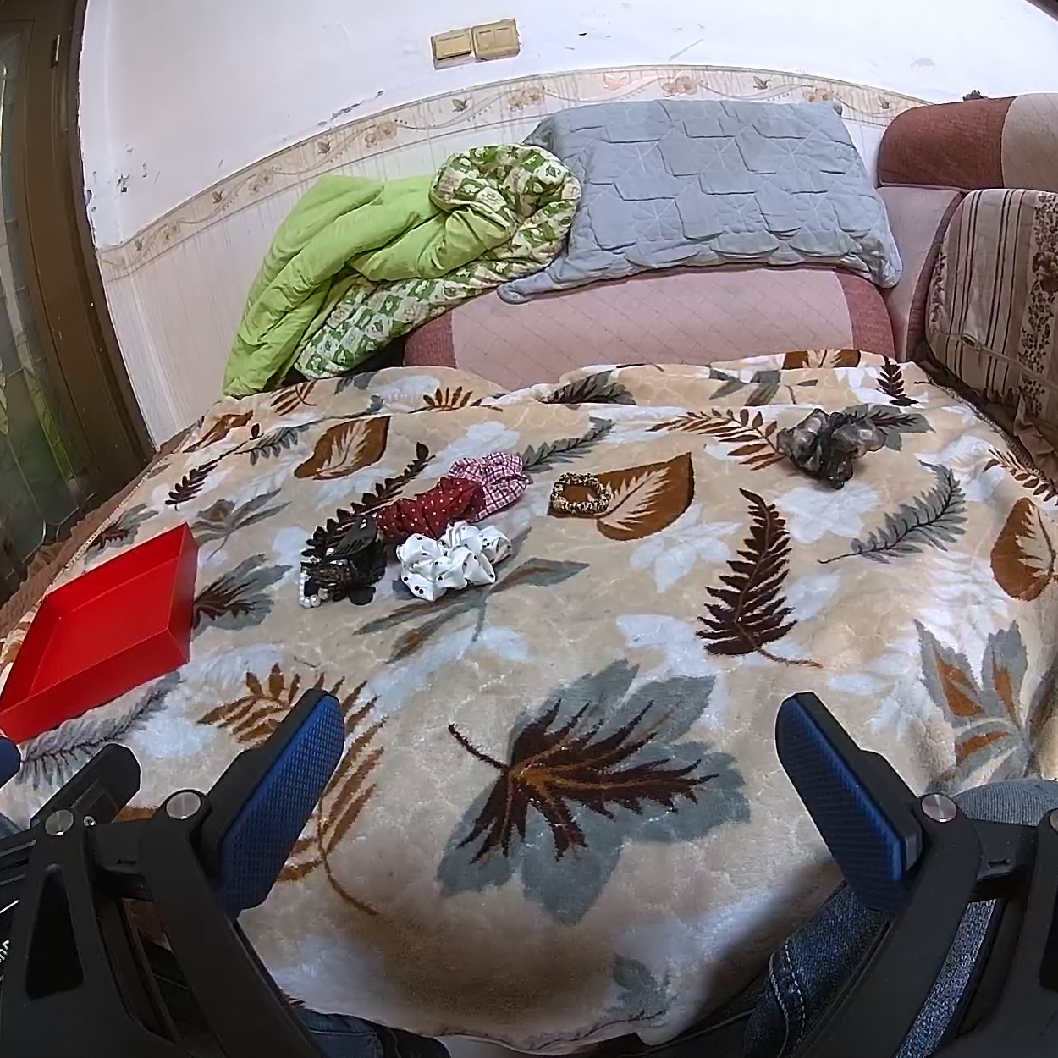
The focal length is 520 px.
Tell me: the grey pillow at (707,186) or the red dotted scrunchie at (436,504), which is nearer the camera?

red dotted scrunchie

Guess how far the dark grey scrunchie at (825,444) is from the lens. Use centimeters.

43.5

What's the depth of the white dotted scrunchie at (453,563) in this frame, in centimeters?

36.9

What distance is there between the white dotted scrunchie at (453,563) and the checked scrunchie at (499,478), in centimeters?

13.8

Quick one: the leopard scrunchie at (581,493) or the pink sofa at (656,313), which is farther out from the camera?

pink sofa

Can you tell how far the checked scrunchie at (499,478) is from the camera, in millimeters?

483

